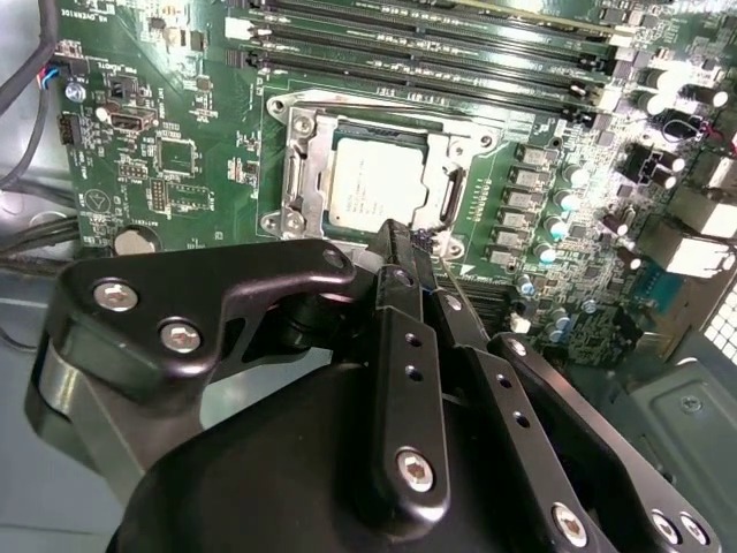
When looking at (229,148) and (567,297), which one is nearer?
(229,148)

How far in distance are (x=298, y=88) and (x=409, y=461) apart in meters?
0.172

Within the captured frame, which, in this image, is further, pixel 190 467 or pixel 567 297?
pixel 567 297

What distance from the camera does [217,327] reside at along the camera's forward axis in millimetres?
75

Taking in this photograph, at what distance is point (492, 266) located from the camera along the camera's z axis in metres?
0.238

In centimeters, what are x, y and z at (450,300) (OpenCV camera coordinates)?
(2.4, 0.7, 12.9)

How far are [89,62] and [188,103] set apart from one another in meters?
0.043

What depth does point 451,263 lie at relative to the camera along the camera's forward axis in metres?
0.237

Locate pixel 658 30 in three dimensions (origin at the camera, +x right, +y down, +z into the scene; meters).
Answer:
(0.119, -0.100, 0.184)

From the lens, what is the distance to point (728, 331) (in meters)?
0.199

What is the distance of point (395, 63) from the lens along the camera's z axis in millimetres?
188

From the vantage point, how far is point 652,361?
0.237m

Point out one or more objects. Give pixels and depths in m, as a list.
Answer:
- thin silver sheet-metal cpu cover [438,189]: 0.210 m
- small flat square cpu [375,183]: 0.208 m

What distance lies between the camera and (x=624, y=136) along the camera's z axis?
0.205 metres

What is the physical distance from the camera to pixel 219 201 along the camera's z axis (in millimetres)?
222

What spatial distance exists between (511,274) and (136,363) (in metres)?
0.207

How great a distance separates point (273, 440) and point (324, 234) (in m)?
0.169

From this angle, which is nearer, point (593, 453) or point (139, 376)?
point (139, 376)
